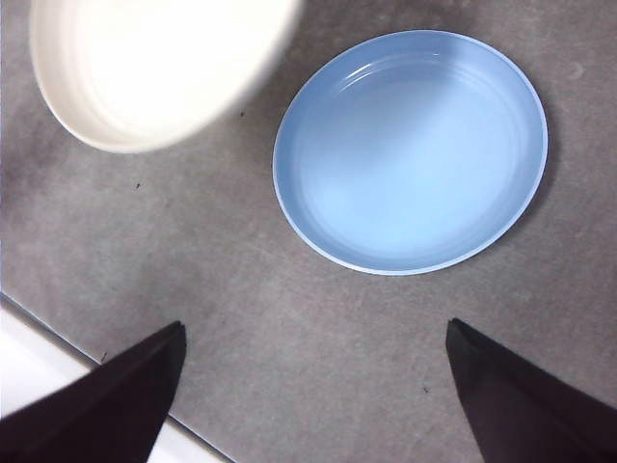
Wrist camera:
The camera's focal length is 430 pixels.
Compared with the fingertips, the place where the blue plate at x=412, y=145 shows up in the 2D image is higher.
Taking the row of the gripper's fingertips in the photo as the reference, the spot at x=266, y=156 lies above it.
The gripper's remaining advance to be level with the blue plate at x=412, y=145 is 24.2 cm.
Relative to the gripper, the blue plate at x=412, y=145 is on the right.
